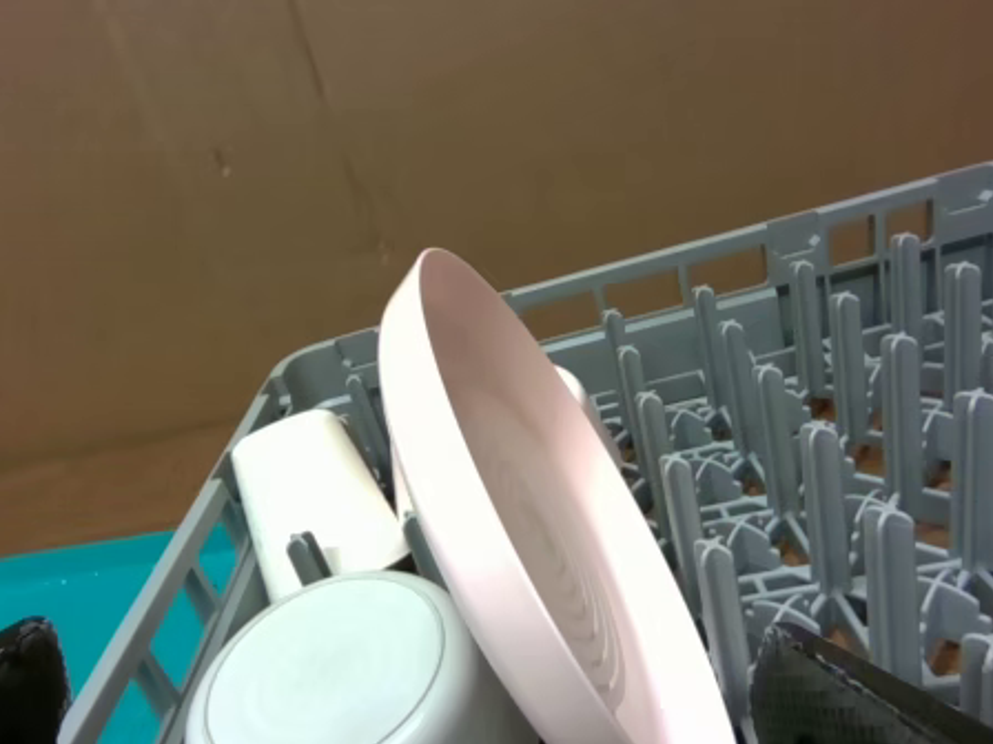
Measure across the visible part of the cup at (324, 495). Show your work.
True size ≈ 6.4 cm
Endpoints: (247, 519), (374, 480)
Apparent size = √((374 - 247)² + (519 - 480)²) = 133 px
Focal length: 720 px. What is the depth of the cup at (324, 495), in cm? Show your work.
Depth = focal length · true size / apparent size = 720 · 6.4 / 133 = 34.6 cm
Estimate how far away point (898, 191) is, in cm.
41.6
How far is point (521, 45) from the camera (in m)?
0.52
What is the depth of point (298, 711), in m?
0.21
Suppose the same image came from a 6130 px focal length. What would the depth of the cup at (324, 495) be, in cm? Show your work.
Depth = focal length · true size / apparent size = 6130 · 6.4 / 133 = 295.0 cm
